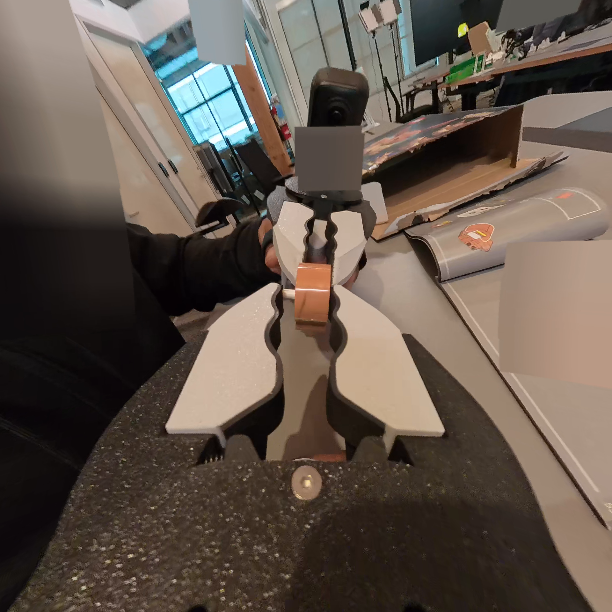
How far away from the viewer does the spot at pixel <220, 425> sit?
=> about 2.5 inches
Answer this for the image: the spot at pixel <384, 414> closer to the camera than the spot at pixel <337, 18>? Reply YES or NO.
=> YES
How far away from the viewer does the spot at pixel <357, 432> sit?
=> about 2.8 inches
